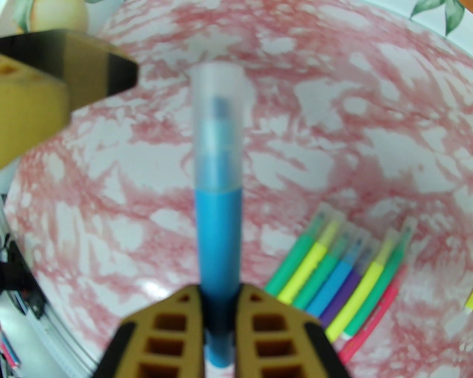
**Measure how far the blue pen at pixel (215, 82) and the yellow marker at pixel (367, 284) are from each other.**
That's roughly 213 millimetres.

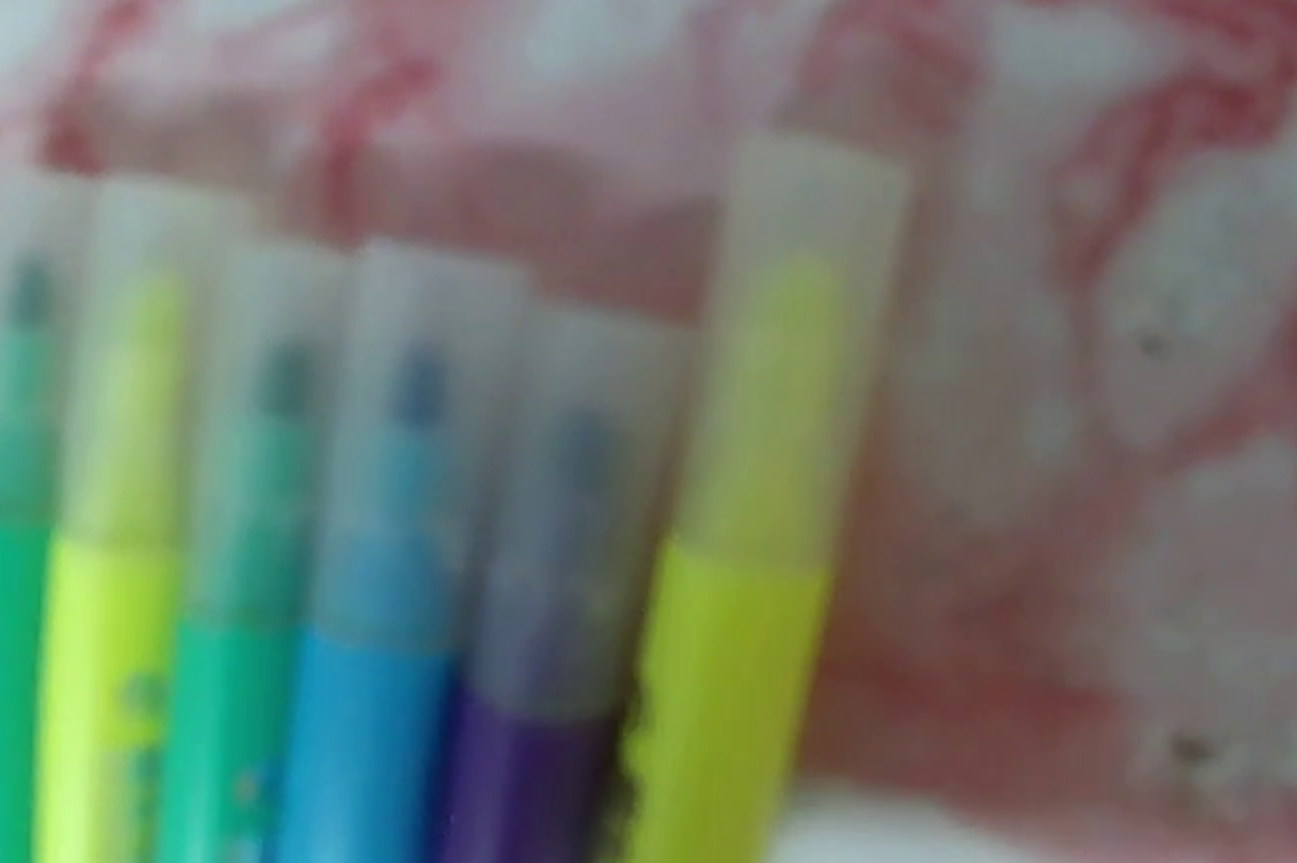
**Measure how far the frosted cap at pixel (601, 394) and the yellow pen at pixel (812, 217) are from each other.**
That's roughly 25 millimetres.

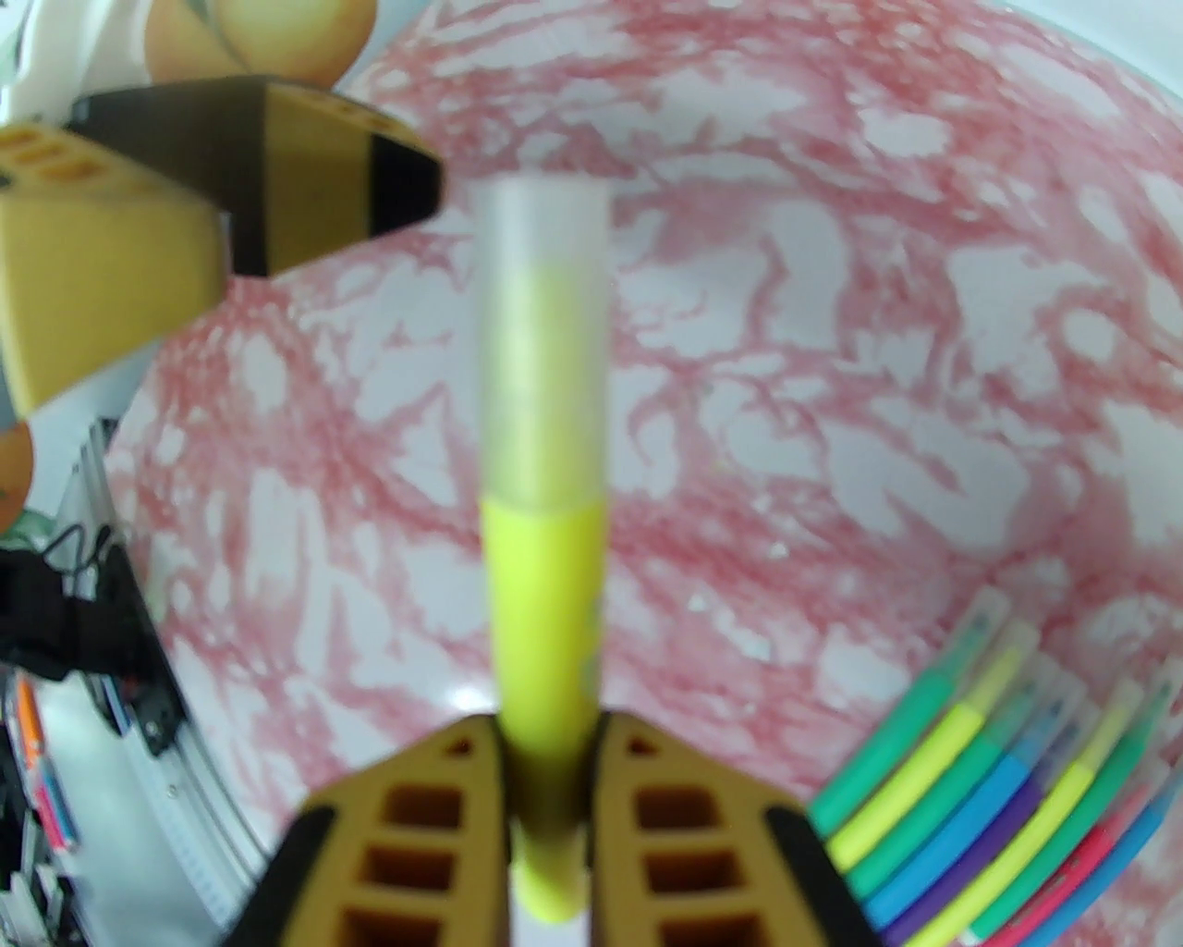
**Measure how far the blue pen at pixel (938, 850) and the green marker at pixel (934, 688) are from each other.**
That's roughly 62 millimetres.

